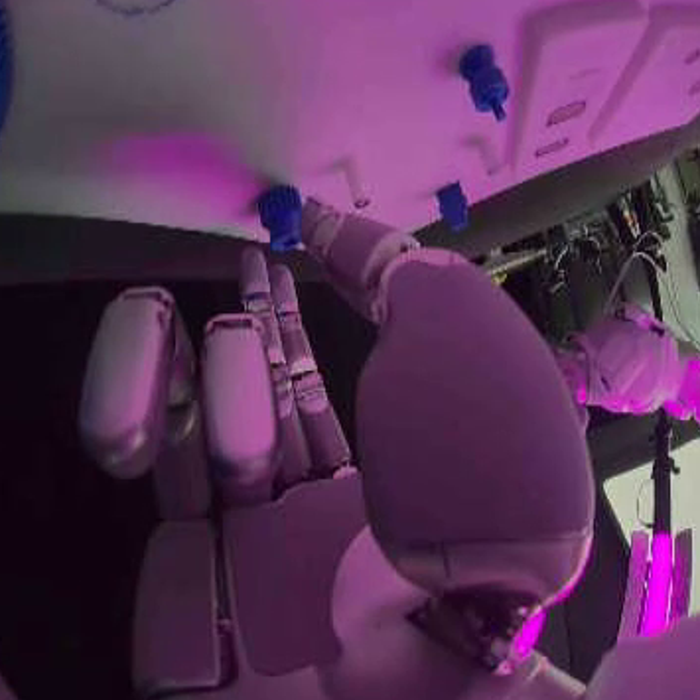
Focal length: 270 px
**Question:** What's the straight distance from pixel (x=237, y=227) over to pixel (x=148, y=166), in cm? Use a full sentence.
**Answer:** Measured point to point, pixel (x=237, y=227) and pixel (x=148, y=166) are 6.8 cm apart.

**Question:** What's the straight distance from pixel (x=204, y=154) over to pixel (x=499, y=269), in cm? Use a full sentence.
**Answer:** Measured point to point, pixel (x=204, y=154) and pixel (x=499, y=269) are 164.9 cm apart.

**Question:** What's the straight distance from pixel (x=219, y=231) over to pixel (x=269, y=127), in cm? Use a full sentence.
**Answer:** Measured point to point, pixel (x=219, y=231) and pixel (x=269, y=127) are 7.1 cm apart.

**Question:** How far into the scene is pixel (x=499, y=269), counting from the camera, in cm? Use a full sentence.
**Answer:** The estimated depth of pixel (x=499, y=269) from the camera is 139.3 cm.

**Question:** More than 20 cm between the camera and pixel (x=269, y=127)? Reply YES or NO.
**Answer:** NO.

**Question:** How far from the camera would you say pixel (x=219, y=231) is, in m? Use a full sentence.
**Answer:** Measured from the camera, pixel (x=219, y=231) is 0.133 m away.

